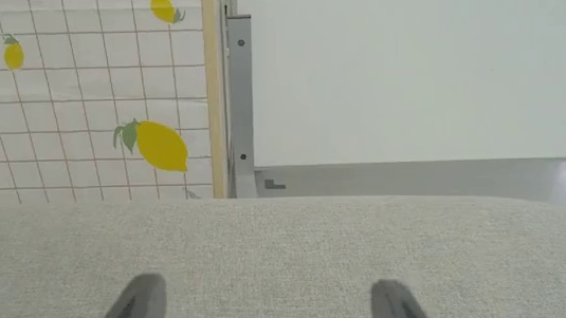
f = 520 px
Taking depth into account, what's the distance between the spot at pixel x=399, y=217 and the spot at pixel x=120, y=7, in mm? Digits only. 590
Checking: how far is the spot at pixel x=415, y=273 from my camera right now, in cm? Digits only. 28.5
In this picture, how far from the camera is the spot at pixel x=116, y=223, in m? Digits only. 0.342
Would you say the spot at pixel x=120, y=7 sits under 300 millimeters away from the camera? Nope.
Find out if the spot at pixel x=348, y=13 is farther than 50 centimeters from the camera Yep.
